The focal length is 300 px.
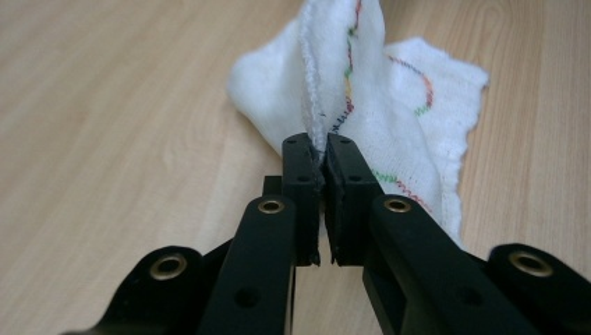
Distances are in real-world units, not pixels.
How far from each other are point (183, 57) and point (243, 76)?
81 mm

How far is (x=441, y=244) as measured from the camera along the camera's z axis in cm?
6.2

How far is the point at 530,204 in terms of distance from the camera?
0.507 ft

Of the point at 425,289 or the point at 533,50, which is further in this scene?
the point at 533,50

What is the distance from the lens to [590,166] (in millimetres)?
162

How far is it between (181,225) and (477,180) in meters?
0.16

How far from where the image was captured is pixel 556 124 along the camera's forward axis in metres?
0.17

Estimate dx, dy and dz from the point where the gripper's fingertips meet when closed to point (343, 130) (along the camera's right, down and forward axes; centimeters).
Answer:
(1.0, -2.2, 1.3)

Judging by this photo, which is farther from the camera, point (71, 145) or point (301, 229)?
point (71, 145)

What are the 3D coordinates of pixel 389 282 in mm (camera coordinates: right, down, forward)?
(24, 29, 74)

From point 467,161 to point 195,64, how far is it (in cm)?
18.9

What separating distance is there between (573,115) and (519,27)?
0.255 feet

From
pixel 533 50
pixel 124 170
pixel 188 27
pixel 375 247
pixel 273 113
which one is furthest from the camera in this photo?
pixel 188 27

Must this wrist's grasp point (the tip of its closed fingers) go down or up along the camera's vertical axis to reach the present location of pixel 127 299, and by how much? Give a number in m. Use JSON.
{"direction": "down", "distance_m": 0.016}

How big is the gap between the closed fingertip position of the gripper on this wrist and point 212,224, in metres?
0.08

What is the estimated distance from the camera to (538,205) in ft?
0.51

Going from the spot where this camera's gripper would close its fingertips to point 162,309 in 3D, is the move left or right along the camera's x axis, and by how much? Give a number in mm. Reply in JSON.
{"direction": "left", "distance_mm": 33}

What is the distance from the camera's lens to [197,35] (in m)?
0.23

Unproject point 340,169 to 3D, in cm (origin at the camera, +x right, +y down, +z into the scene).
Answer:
(1.3, 0.1, 8.7)

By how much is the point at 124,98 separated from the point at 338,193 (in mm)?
185

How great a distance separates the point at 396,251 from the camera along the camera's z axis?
0.205 feet

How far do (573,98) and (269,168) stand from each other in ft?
0.62

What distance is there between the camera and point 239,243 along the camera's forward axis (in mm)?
62

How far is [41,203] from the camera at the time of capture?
0.17m

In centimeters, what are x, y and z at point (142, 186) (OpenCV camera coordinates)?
(-8.8, 1.1, 17.4)

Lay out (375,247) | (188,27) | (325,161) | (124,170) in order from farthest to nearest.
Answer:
(188,27) → (124,170) → (325,161) → (375,247)

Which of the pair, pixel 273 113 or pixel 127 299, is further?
pixel 273 113
